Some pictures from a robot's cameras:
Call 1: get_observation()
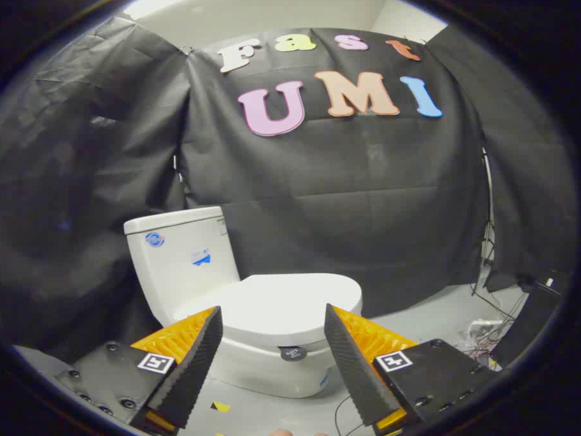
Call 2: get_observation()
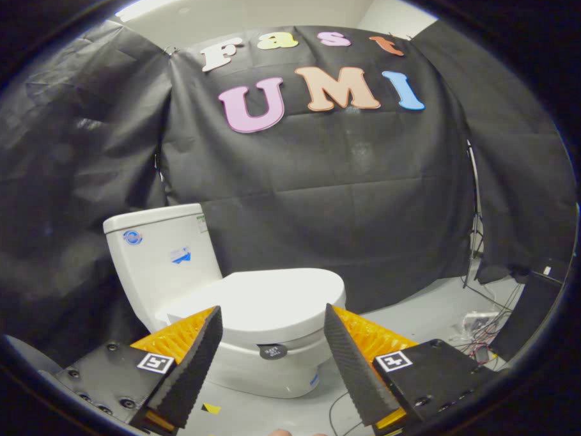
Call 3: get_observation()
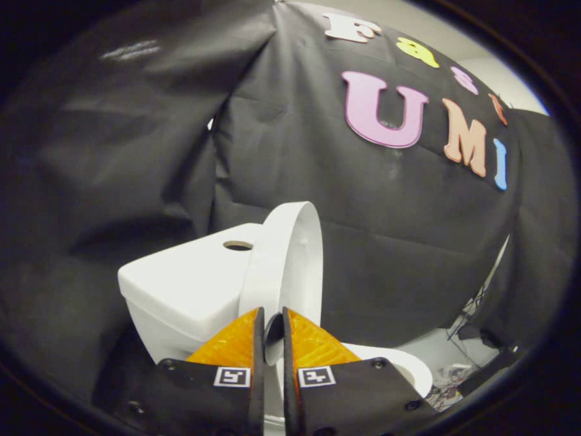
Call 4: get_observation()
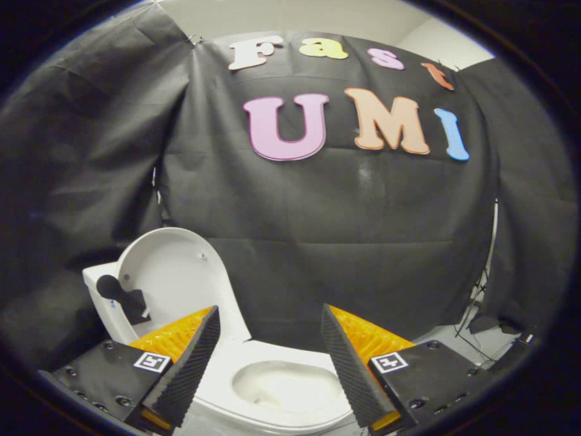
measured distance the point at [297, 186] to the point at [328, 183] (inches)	4.1
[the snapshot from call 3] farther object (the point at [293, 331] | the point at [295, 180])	point at [295, 180]
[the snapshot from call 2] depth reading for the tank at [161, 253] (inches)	19.5
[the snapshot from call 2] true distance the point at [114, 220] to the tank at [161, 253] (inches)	6.8
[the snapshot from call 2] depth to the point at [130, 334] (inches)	18.3
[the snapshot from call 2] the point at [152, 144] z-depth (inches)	30.2
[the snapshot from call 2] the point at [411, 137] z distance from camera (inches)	30.0
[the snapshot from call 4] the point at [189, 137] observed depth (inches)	28.2
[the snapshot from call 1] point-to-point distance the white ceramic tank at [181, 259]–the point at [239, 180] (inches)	19.8
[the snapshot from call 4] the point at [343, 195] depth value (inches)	27.3
